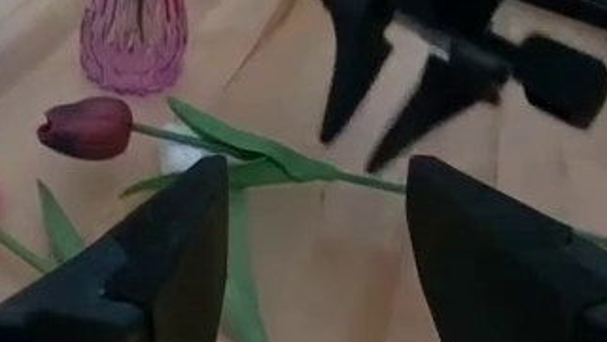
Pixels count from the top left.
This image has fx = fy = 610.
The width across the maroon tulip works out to 0.031m.
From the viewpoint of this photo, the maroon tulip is 0.310m away.
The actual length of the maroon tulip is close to 0.047m.
